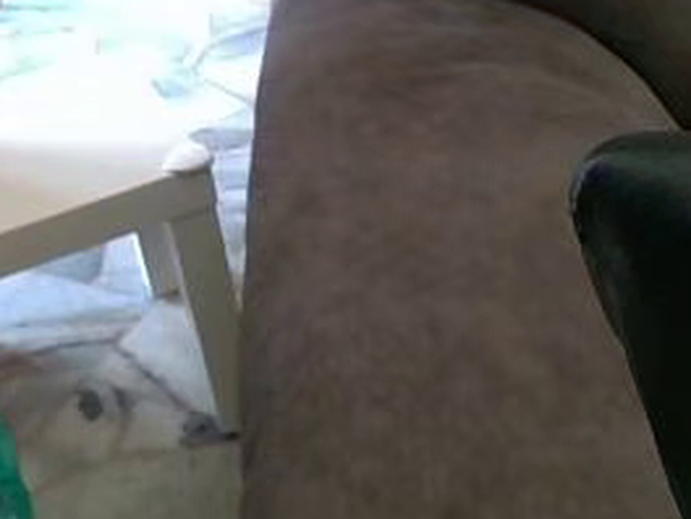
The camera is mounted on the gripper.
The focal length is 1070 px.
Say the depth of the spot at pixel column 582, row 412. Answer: 15.2 inches.
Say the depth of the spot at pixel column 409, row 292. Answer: 17.6 inches.
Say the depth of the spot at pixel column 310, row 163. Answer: 22.4 inches.
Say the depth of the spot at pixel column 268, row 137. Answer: 24.9 inches.
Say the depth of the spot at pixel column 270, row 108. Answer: 26.1 inches.
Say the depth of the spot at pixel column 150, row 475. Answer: 45.5 inches.
